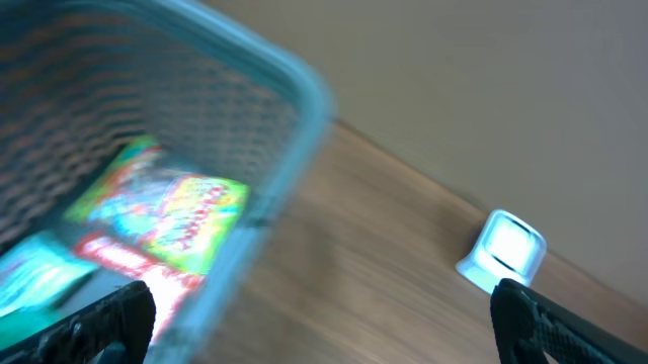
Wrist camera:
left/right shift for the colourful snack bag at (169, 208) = 0.207 m to the left
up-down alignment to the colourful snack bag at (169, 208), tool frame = 0.152 m down
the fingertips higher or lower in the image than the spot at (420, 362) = higher
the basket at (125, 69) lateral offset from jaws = 0.238 m to the left
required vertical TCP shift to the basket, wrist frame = 0.023 m up
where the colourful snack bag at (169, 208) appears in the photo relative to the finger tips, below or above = above
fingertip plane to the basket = 0.335 m
